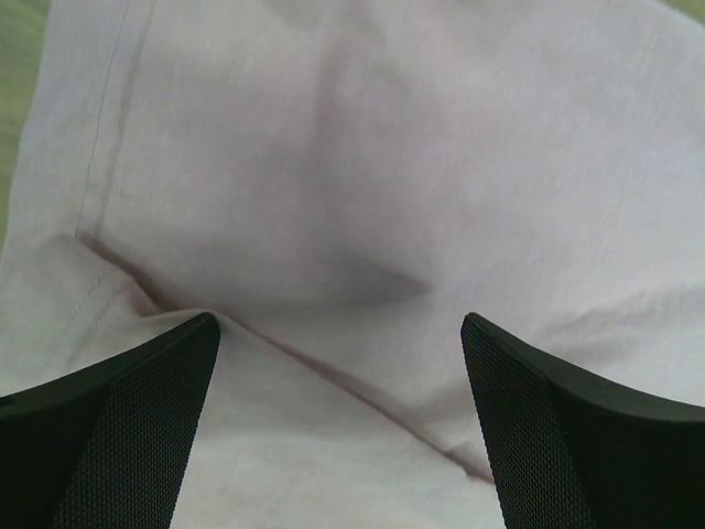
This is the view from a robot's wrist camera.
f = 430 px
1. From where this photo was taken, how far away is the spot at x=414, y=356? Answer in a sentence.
The estimated depth of the spot at x=414, y=356 from the camera is 7.0 inches.
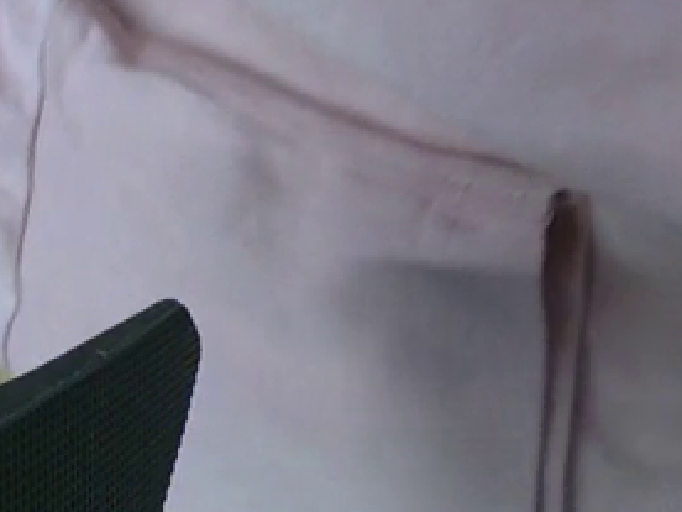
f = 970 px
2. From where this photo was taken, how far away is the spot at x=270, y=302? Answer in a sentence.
The estimated depth of the spot at x=270, y=302 from the camera is 7.9 inches.
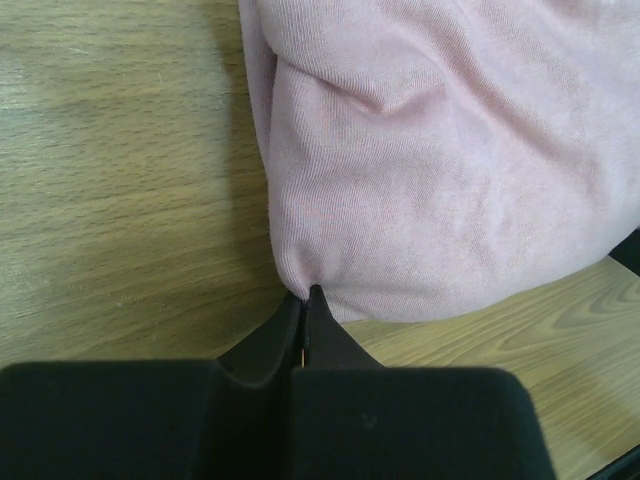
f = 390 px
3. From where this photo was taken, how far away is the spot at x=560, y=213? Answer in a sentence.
The estimated depth of the spot at x=560, y=213 from the camera is 6.6 inches.
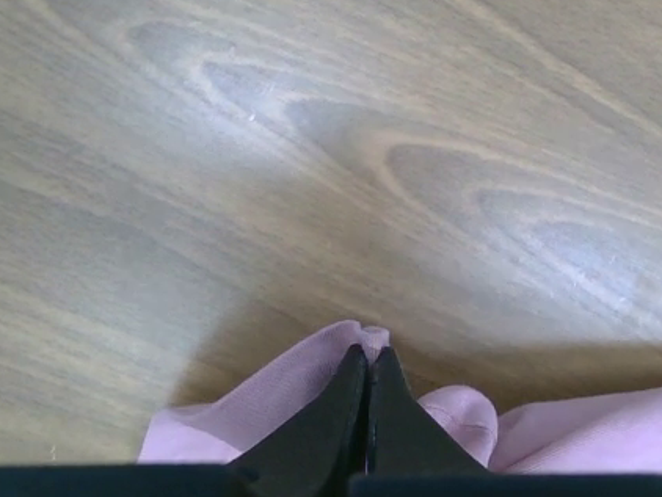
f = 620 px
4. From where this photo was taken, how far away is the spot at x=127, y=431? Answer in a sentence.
The estimated depth of the spot at x=127, y=431 from the camera is 8.4 inches.
